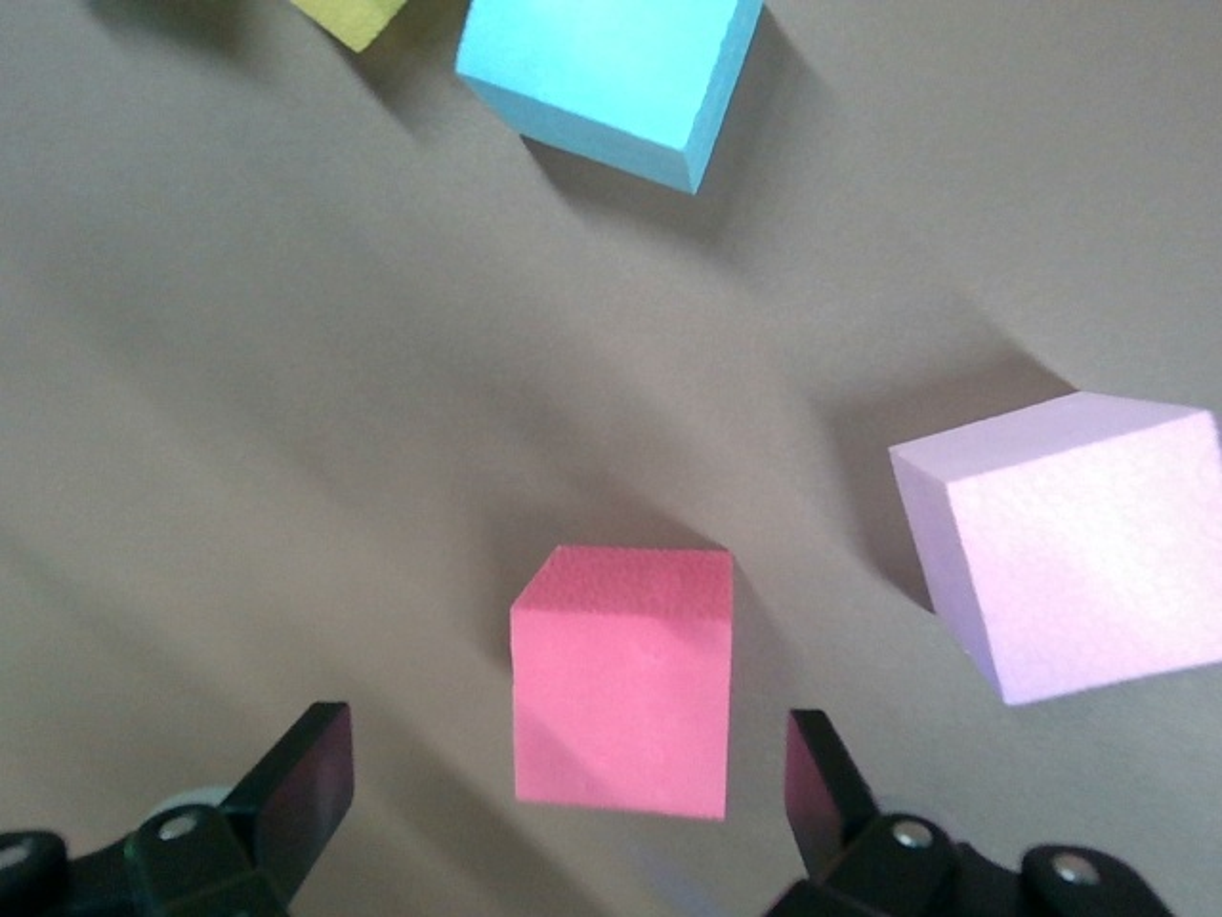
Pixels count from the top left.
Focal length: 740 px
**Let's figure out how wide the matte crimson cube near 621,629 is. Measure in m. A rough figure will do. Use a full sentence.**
A grasp on the matte crimson cube near 621,629 requires a jaw opening of about 0.06 m.

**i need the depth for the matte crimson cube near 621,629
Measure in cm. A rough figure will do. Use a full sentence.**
The camera is separated from the matte crimson cube near 621,629 by 20 cm.

